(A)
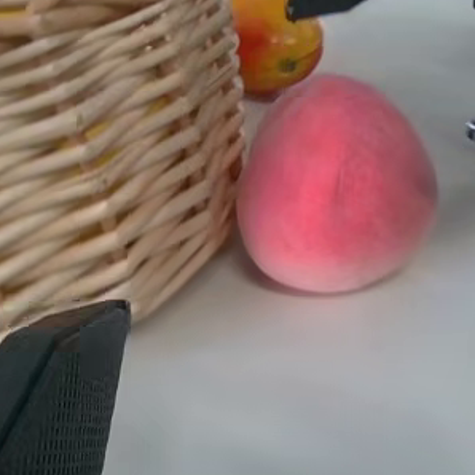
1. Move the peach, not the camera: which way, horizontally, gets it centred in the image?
Left
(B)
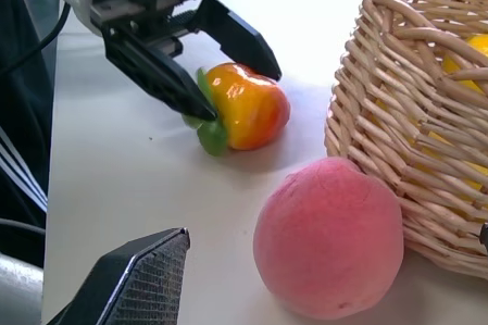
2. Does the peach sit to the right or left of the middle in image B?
Right
